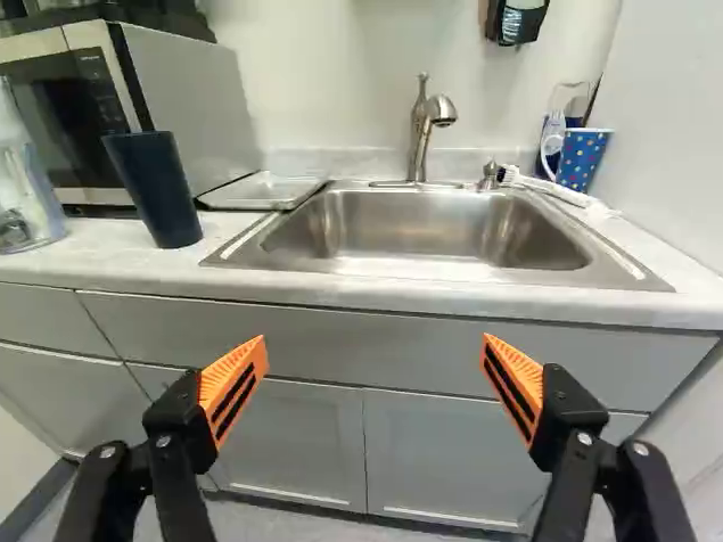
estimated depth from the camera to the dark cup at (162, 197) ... 41.8 cm
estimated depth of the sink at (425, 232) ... 76.3 cm
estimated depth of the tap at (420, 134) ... 65.8 cm
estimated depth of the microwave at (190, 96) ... 57.8 cm
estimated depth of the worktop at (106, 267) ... 41.8 cm
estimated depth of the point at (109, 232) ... 52.4 cm
